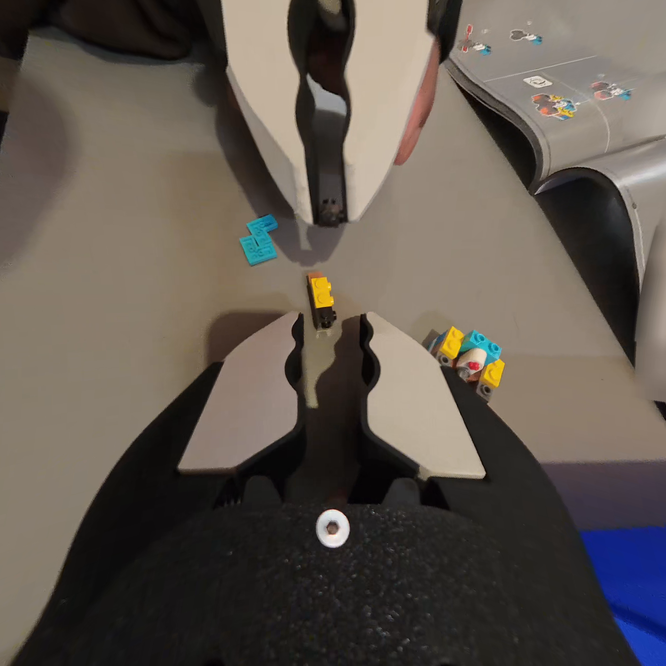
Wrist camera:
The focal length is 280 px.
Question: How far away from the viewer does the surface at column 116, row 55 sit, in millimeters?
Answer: Roughly 183 mm

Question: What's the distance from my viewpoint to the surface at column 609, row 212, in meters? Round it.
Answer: Roughly 0.20 m

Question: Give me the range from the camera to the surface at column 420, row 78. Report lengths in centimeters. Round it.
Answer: Roughly 9 cm

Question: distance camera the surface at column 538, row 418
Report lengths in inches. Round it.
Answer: Roughly 6 in

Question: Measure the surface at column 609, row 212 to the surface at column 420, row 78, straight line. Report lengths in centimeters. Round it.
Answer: Roughly 20 cm

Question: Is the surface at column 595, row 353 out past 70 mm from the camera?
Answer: Yes

